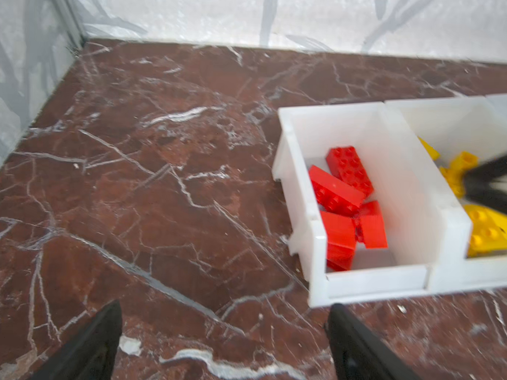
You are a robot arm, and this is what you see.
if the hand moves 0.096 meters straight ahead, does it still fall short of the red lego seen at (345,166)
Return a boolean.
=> true
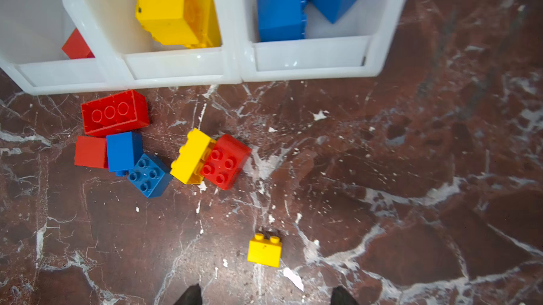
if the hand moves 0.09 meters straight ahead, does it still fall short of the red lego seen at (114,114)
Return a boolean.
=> true
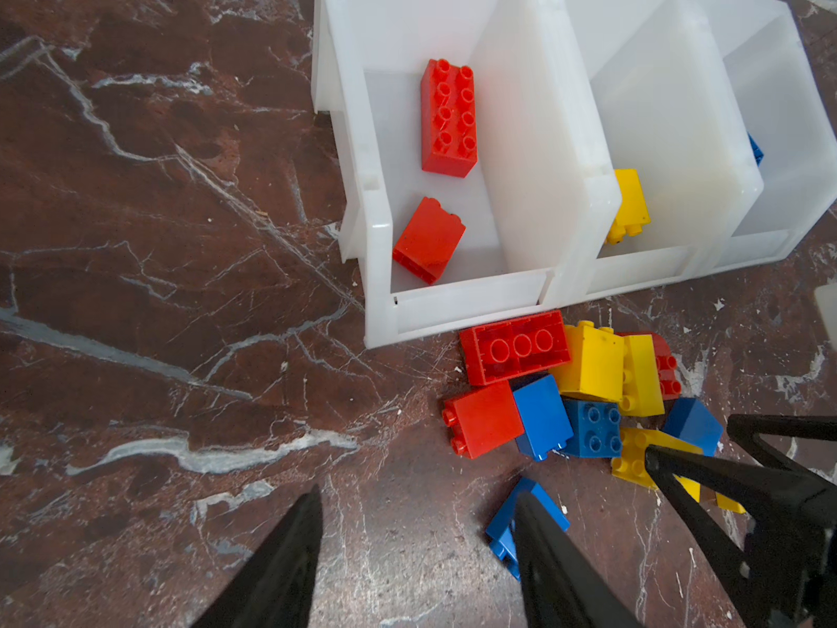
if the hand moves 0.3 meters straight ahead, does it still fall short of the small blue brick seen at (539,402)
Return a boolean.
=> false
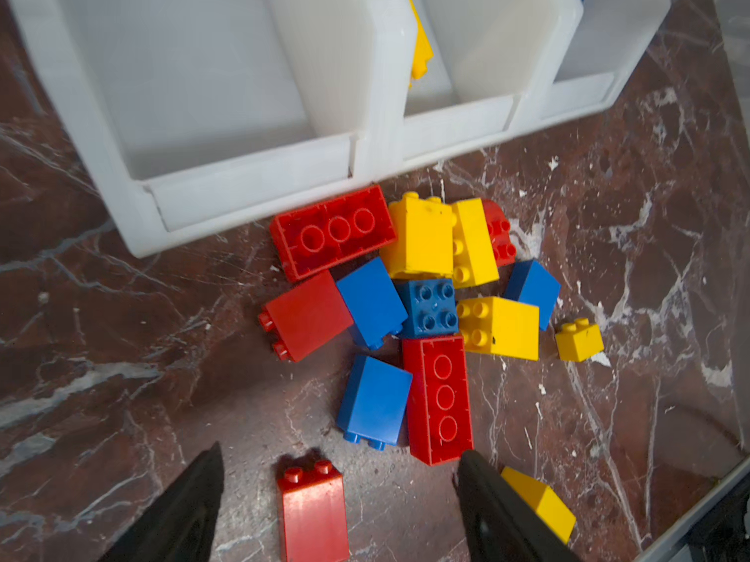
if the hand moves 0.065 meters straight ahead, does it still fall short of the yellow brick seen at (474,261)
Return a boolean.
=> true
